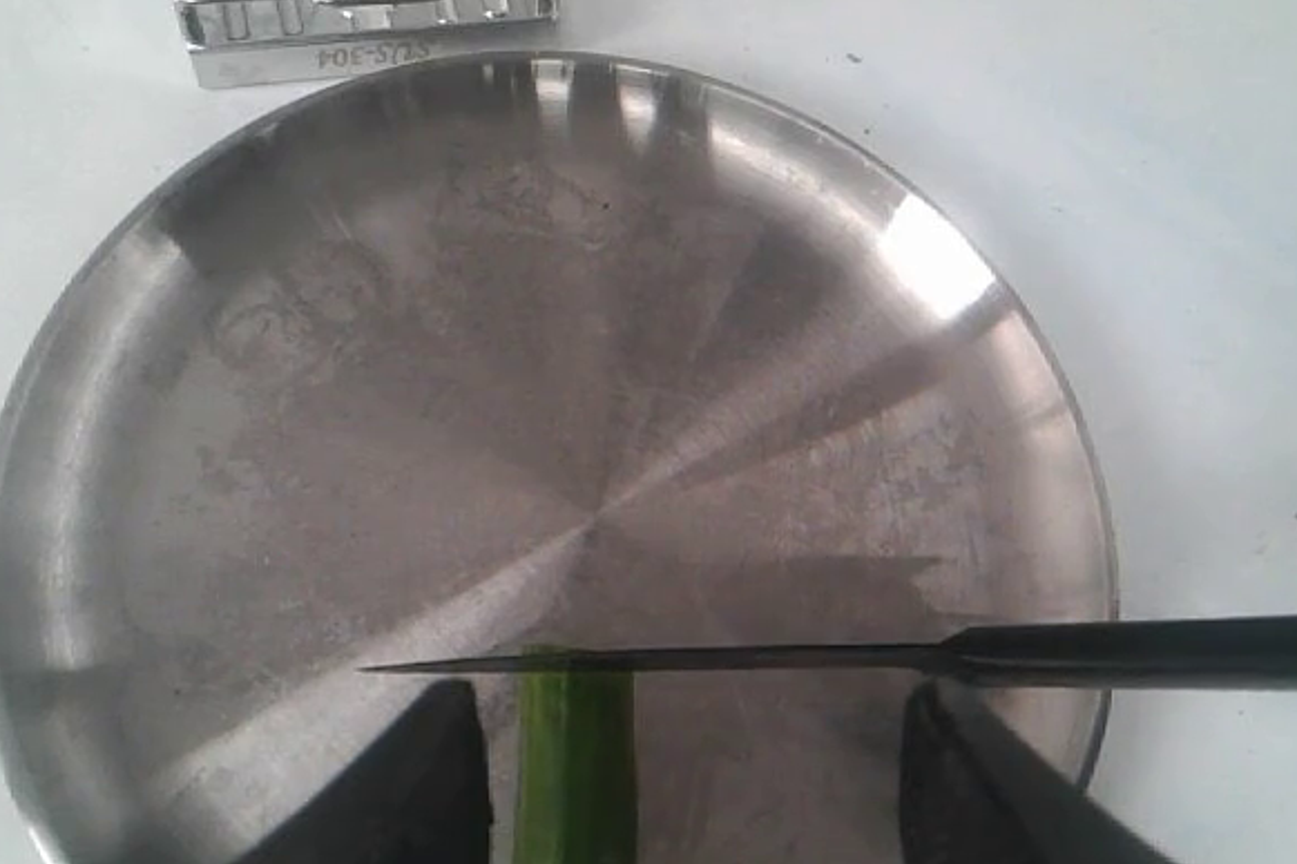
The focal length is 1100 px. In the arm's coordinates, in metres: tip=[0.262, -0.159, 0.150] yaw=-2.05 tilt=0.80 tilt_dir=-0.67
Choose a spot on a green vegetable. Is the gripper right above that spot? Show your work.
Green vegetable: at (574, 831)
Where the gripper would land: (574, 853)
Offset right in the picture: about -0.001 m
Offset up in the picture: about 0.004 m
Picture right, in the arm's axes = (cos(yaw), sin(yaw)) = (cos(-2.05), sin(-2.05)) = (-0.461, -0.887)
Picture up, in the arm's axes = (-sin(yaw), cos(yaw)) = (0.887, -0.461)
Move = offset right * picture right + offset up * picture up = -0.001 * (-0.461, -0.887) + 0.004 * (0.887, -0.461) = (0.004, -0.001) m
Target = tip + move = (0.262, -0.159) + (0.004, -0.001) = (0.266, -0.160) m
Length of the move = sqrt(0.004^2 + (-0.001)^2) = 0.004 m
Lined up (within 0.02 m)? 0.004 < 0.02, so yes
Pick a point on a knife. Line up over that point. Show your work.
Knife: at (862, 655)
Where the gripper would land: (574, 853)
Offset right in the picture: about 0.070 m
Offset up in the picture: about 0.049 m
Picture right, in the arm's axes = (cos(yaw), sin(yaw)) = (cos(-2.05), sin(-2.05)) = (-0.461, -0.887)
Picture up, in the arm's axes = (-sin(yaw), cos(yaw)) = (0.887, -0.461)
Move = offset right * picture right + offset up * picture up = 0.070 * (-0.461, -0.887) + 0.049 * (0.887, -0.461) = (0.011, -0.085) m
Target = tip + move = (0.262, -0.159) + (0.011, -0.085) = (0.273, -0.244) m
Length of the move = sqrt(0.011^2 + (-0.085)^2) = 0.086 m
Lined up to begin with (within 0.02 m)? 0.086 >= 0.02, so no
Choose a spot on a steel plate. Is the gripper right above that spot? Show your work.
Steel plate: at (527, 315)
Where the gripper would land: (574, 853)
Offset right in the picture: about -0.017 m
Offset up in the picture: about 0.137 m
Picture right, in the arm's axes = (cos(yaw), sin(yaw)) = (cos(-2.05), sin(-2.05)) = (-0.461, -0.887)
Picture up, in the arm's axes = (-sin(yaw), cos(yaw)) = (0.887, -0.461)
Move = offset right * picture right + offset up * picture up = -0.017 * (-0.461, -0.887) + 0.137 * (0.887, -0.461) = (0.129, -0.048) m
Target = tip + move = (0.262, -0.159) + (0.129, -0.048) = (0.391, -0.207) m
Length of the move = sqrt(0.129^2 + (-0.048)^2) = 0.138 m
Lined up (within 0.02 m)? 0.138 >= 0.02, so no
